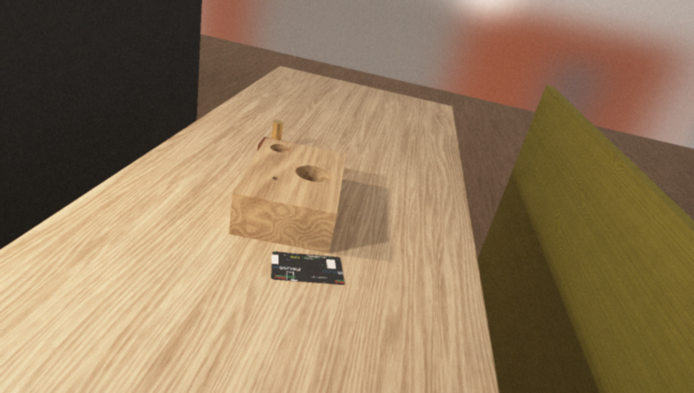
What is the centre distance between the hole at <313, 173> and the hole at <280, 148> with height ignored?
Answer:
About 3.4 inches.
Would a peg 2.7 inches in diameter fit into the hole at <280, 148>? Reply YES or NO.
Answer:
NO.
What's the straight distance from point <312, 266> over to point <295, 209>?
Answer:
About 2.9 inches.
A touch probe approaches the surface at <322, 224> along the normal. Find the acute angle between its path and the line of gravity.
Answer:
About 90°.
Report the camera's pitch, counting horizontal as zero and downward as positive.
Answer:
About 27°.
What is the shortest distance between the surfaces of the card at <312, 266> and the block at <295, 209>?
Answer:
About 0.3 inches.
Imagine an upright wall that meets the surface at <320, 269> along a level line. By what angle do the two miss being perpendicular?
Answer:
About 0°.
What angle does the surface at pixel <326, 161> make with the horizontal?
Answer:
About 0°.
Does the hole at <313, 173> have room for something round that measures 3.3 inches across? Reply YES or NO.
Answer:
NO.
